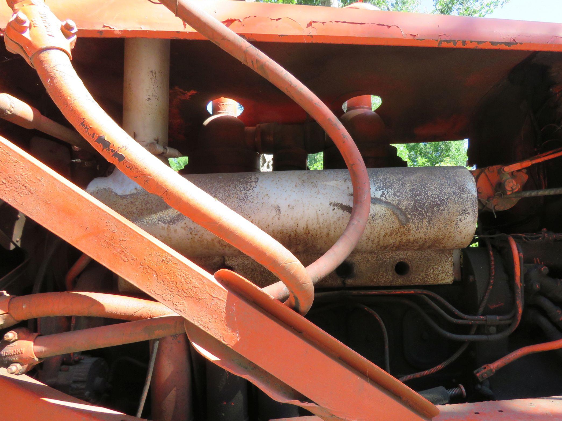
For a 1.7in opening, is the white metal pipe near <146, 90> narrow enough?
no
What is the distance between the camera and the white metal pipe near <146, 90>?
Depth: 38.9in.
